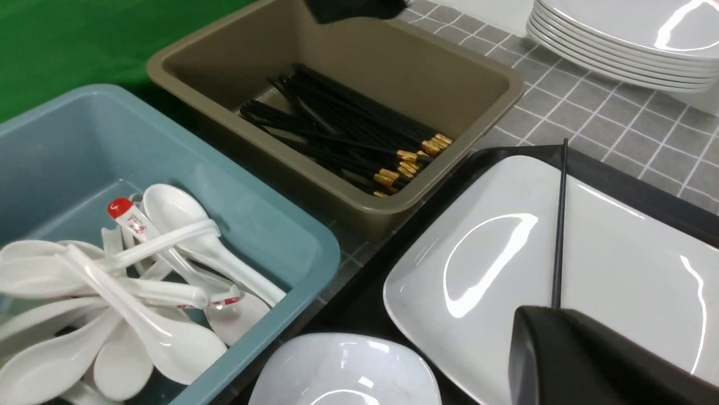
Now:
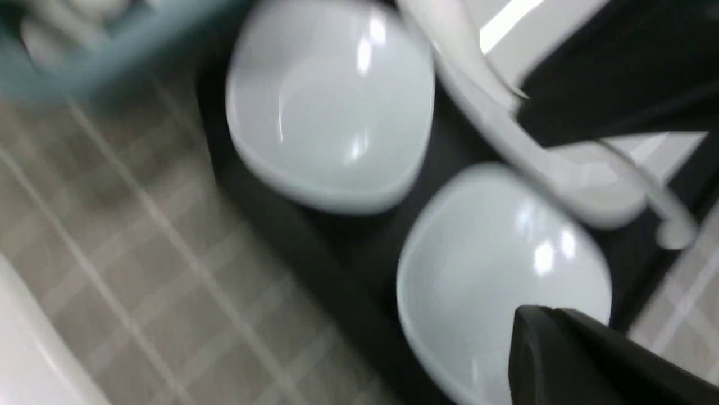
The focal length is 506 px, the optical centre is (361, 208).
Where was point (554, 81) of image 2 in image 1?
moved
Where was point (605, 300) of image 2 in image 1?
out of view
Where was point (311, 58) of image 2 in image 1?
[313, 362]
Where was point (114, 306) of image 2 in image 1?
out of view
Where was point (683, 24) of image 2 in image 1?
moved
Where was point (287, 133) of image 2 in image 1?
out of view
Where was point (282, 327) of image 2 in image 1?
out of view
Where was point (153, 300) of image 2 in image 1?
out of view
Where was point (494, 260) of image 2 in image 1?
out of view
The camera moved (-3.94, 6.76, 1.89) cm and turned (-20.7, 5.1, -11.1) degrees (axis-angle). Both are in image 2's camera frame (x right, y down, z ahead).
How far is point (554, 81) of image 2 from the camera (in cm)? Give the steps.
In image 1: it moved, so can't triangulate
Estimated depth ≈ 15.2 cm
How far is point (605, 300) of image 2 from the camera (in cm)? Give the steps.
In image 1: out of view, so can't triangulate
Estimated depth ≈ 31.9 cm
